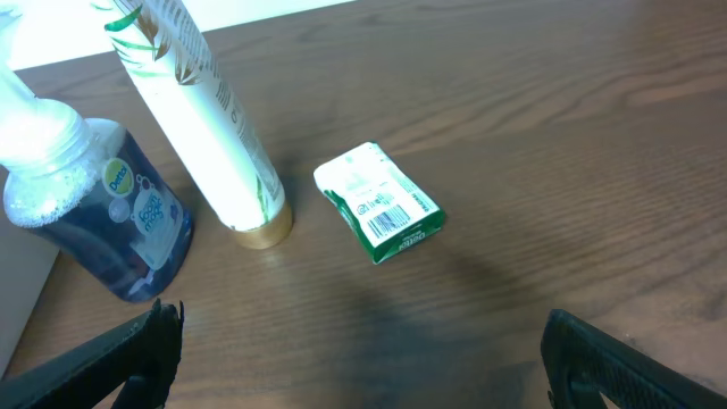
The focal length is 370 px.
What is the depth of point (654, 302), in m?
0.206
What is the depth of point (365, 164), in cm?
26.9
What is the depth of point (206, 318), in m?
0.238
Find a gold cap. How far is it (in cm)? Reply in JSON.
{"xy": [261, 238], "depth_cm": 25.8}
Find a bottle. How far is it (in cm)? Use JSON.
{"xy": [86, 197], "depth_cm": 19.6}
